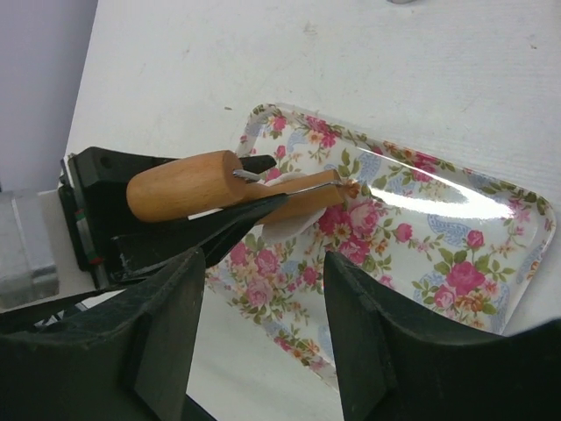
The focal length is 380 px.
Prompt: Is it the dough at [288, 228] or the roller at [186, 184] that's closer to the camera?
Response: The roller

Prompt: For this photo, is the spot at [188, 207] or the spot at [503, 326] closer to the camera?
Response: The spot at [188, 207]

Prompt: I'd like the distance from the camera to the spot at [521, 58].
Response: 11.3 in

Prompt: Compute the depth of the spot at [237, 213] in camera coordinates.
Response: 9.5 in

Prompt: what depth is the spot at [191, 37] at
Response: 20.4 in

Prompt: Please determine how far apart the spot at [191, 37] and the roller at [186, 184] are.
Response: 15.5 in

